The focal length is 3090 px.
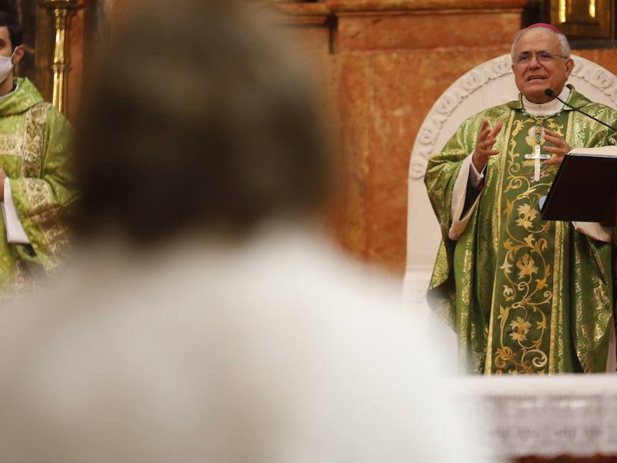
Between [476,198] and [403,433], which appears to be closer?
[403,433]

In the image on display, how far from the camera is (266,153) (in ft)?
8.51

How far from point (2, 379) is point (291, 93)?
34 centimetres

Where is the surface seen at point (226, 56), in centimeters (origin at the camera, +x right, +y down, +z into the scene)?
(-7, -15, 260)

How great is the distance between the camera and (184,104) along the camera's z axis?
101 inches

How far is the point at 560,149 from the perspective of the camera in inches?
428

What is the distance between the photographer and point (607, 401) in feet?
21.0

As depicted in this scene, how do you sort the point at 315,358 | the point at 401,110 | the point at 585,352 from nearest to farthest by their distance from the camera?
the point at 315,358 < the point at 585,352 < the point at 401,110

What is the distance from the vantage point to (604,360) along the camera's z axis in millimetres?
11970

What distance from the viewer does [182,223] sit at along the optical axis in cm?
259

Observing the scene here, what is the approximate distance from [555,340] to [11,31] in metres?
2.96

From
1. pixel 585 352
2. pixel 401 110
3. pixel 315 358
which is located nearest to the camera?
pixel 315 358

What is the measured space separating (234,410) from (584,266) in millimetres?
9669

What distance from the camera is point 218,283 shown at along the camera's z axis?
253 cm

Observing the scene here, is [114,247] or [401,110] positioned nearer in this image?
[114,247]

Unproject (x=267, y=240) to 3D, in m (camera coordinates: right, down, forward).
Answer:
(-0.03, 0.01, 2.61)

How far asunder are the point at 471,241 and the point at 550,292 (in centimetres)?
42

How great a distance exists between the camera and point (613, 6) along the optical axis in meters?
17.1

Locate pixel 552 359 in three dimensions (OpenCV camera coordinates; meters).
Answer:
(0.95, 0.50, 12.04)

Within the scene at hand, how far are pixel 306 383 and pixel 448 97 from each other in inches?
464

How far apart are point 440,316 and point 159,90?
9.99 metres

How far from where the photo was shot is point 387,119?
52.2 feet

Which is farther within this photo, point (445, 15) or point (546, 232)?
point (445, 15)
